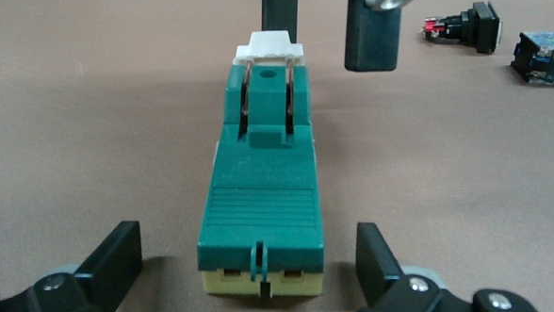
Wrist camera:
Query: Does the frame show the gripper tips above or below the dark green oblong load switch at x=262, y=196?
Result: Below.
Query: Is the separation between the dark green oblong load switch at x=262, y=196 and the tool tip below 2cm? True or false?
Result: False.
